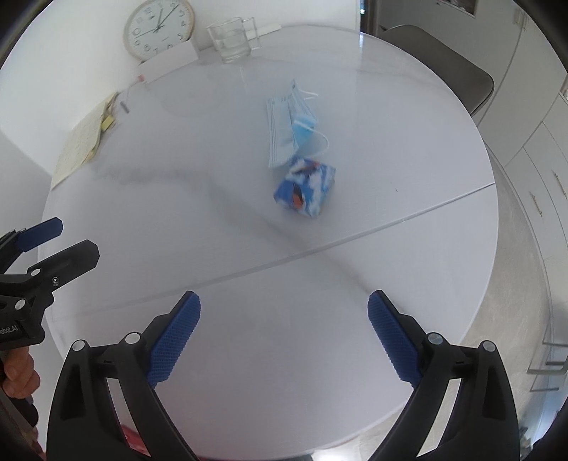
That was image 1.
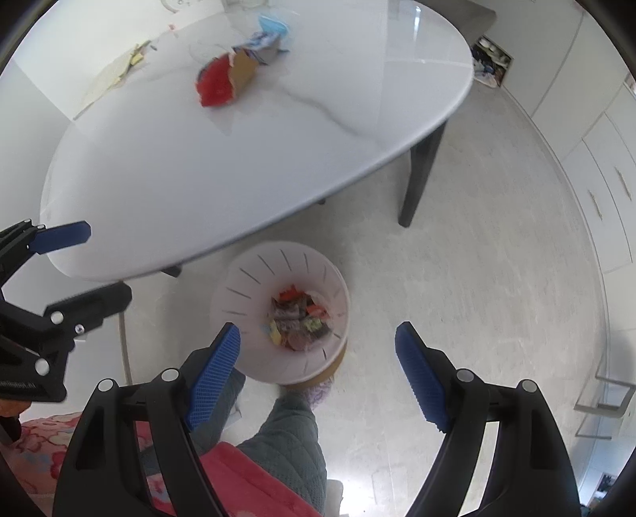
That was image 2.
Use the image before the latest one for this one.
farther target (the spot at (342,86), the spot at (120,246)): spot at (342,86)
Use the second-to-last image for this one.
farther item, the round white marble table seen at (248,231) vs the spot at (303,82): spot at (303,82)
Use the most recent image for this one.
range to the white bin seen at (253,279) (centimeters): 51.8
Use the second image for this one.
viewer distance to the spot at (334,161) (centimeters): 21.4
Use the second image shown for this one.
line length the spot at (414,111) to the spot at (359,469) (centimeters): 114.0
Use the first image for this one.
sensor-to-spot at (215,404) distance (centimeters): 19.0
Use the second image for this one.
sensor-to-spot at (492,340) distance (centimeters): 79.3
